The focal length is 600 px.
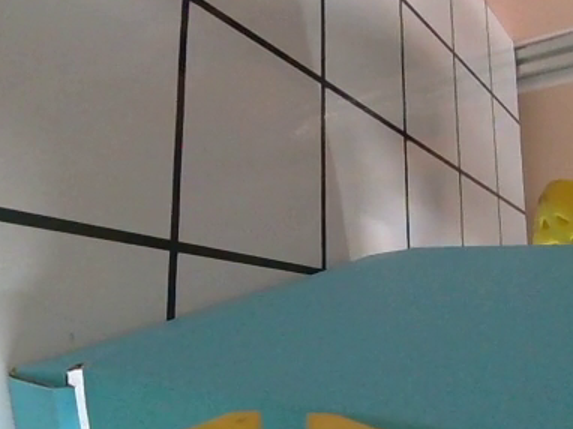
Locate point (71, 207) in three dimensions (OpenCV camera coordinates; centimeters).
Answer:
(-6.5, -0.2, 17.8)

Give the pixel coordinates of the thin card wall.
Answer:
(473, 371)

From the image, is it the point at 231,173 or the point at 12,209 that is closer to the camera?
the point at 12,209

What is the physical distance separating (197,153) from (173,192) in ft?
0.070

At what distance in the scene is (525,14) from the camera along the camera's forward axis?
0.611 metres

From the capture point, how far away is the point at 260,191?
10.10 inches

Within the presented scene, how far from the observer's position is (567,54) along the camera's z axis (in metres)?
0.650

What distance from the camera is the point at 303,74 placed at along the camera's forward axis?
297 mm

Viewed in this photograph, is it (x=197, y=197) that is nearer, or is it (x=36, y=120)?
(x=36, y=120)

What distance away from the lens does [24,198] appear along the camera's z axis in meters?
0.166

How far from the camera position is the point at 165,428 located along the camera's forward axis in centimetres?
12.5

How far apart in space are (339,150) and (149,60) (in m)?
0.133

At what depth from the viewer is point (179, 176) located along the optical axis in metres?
0.218

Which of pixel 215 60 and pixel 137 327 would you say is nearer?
pixel 137 327

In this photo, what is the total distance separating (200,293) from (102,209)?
52 mm

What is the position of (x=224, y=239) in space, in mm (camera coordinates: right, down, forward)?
(-25, 10, 234)

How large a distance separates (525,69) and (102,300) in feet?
2.038

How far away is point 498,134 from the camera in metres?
0.573
